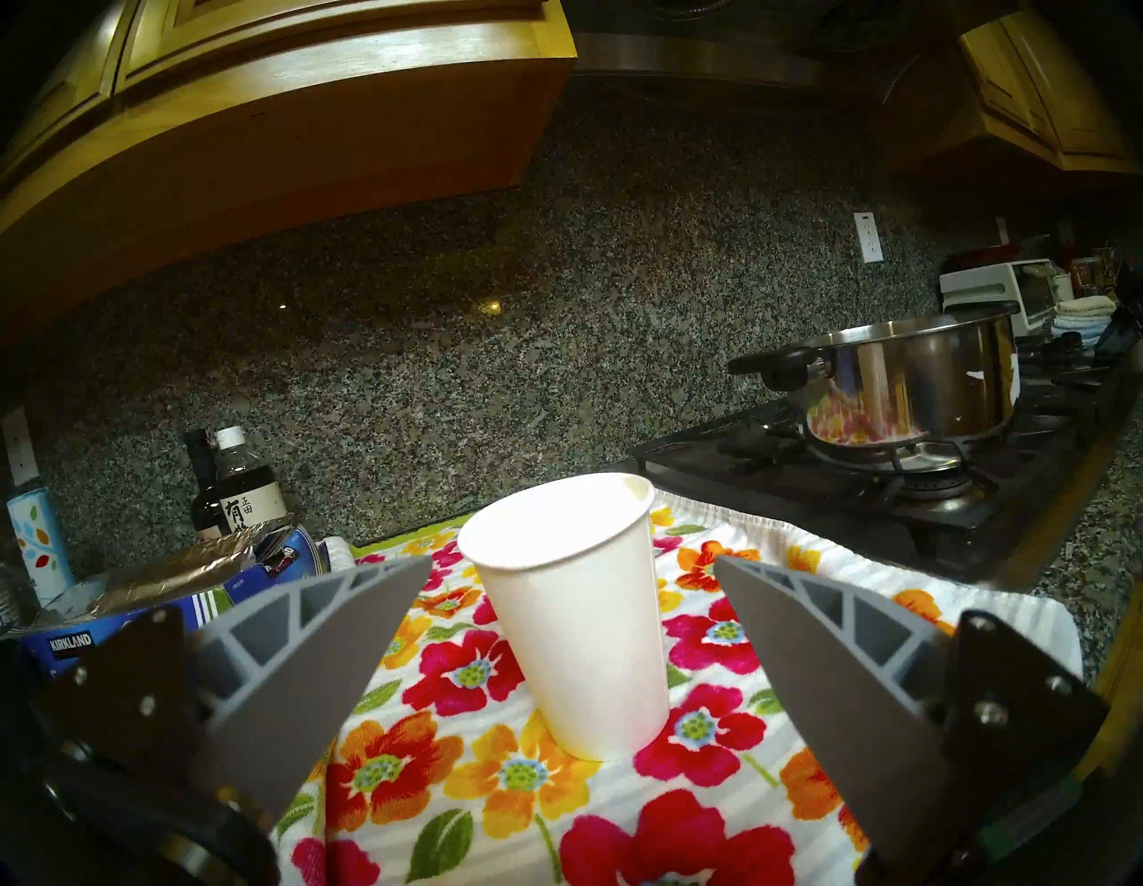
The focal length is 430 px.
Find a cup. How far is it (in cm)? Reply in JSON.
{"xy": [561, 555], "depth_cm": 14.2}
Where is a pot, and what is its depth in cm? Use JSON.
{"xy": [938, 379], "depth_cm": 26.4}
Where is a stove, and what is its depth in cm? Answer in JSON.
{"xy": [982, 512], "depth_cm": 22.4}
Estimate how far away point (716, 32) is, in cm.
59.8
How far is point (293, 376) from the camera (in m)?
0.56
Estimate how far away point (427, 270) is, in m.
0.60
